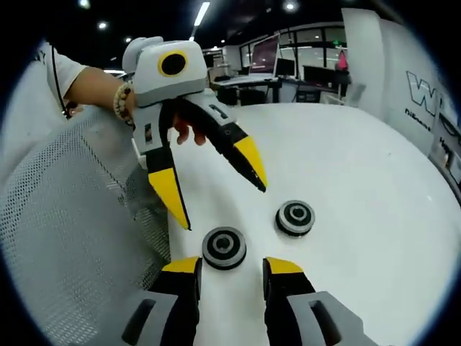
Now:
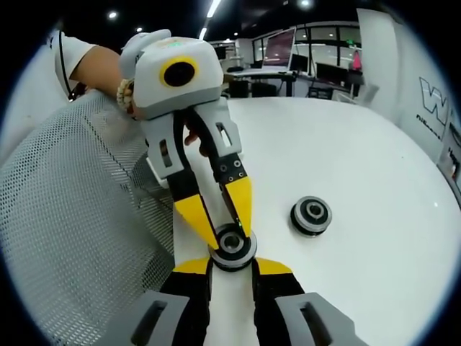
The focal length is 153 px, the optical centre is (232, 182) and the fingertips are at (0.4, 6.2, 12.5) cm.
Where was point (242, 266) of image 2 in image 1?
[233, 265]
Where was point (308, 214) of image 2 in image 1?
[292, 217]
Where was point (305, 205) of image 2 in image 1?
[289, 209]
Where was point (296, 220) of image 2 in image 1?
[280, 223]
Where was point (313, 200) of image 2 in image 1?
[296, 204]
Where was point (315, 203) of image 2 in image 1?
[298, 206]
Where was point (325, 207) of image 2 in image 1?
[308, 210]
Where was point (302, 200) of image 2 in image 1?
[285, 204]
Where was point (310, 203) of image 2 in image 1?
[293, 207]
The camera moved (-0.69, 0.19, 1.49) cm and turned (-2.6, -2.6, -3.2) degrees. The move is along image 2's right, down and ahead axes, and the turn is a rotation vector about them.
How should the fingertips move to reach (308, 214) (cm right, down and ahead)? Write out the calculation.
In image 1: (292, 217)
Lens distortion: too large to triangulate
Estimated depth ≈ 13.2 cm
Right of the camera ≈ 7.4 cm
Down from the camera ≈ 3.1 cm
Offset = (right, down, depth) − fingertips = (7.4, 3.1, 13.2) − (0.4, 6.2, 12.5) = (7.0, -3.1, 0.7) cm
Between the fingers? no
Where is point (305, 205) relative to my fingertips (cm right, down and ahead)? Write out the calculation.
In image 1: (289, 209)
Lens distortion: too large to triangulate
Estimated depth ≈ 14.2 cm
Right of the camera ≈ 7.5 cm
Down from the camera ≈ 2.4 cm
Offset = (right, down, depth) − fingertips = (7.5, 2.4, 14.2) − (0.4, 6.2, 12.5) = (7.1, -3.8, 1.7) cm
Between the fingers? no
